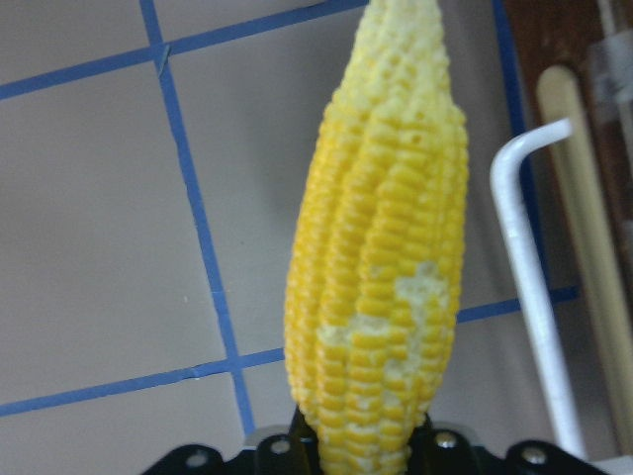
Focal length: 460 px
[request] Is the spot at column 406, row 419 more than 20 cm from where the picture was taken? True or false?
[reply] false
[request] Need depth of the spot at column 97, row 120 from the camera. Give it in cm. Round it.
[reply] 36 cm
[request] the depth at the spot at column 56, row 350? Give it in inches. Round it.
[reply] 15 in
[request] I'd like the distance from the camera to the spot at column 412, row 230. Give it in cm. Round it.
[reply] 11 cm
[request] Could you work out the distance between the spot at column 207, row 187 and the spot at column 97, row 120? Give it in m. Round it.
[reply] 0.10 m
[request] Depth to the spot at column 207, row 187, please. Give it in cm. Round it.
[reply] 36 cm
